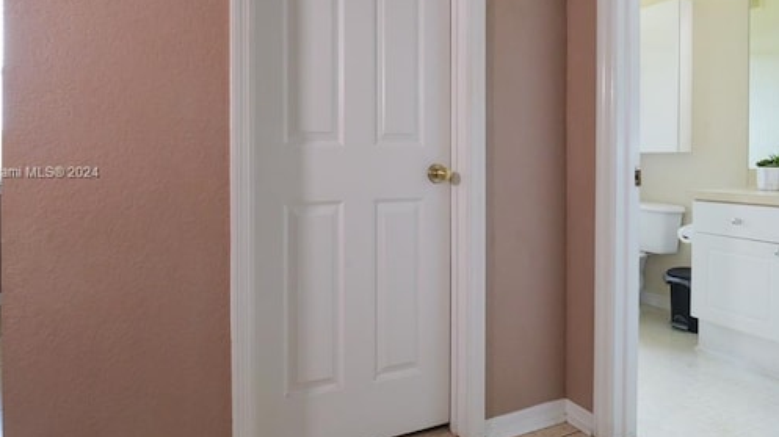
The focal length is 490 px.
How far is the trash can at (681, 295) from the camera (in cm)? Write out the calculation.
Opposite edges: (677, 267), (685, 331)
Real size: about 38.1 cm
Size in pixels = sqrt((685 - 677)^2 + (331 - 267)^2) = 64 px
Distance = focal length * real size / size in pixels = 490 * 38.1 / 64 = 291.7 cm
